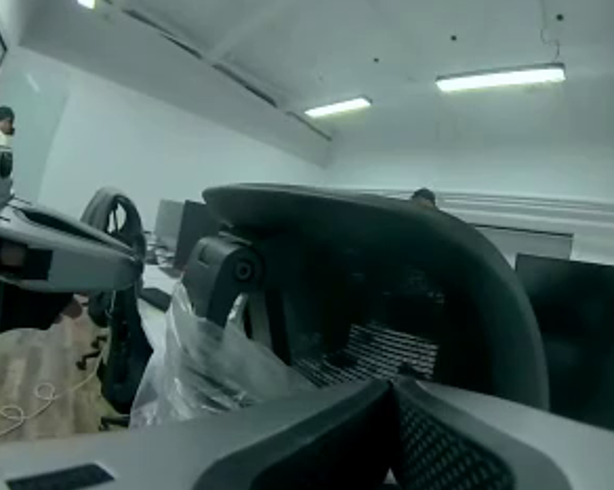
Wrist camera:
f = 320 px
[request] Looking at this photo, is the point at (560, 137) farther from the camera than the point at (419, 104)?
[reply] nope
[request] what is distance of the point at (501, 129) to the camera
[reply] 3.24 meters
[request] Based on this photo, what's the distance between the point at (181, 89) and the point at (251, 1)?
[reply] 1.82 meters
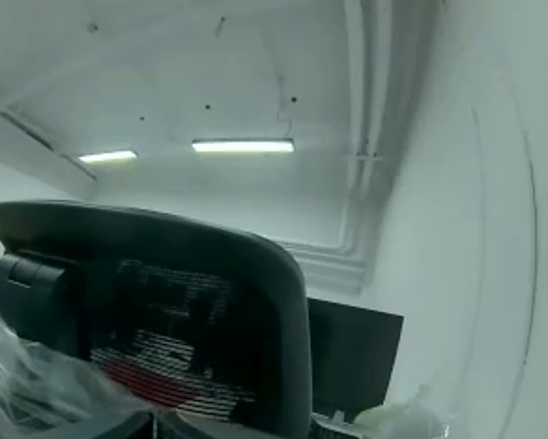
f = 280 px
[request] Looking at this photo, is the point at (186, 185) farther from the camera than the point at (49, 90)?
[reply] yep
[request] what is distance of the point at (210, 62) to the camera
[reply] 2.92 meters
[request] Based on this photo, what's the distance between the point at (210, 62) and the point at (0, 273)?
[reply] 3.32 meters
